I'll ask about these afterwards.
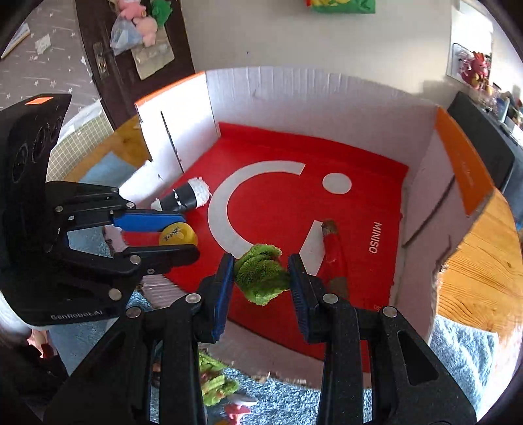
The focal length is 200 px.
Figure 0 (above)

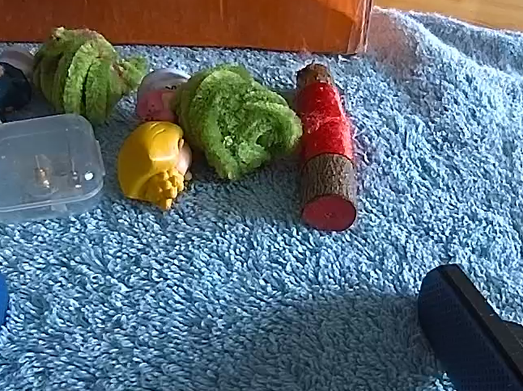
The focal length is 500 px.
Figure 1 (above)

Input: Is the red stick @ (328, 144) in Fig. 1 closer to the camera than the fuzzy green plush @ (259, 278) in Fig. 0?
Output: no
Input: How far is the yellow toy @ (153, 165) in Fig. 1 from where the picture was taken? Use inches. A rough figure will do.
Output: approx. 5 inches
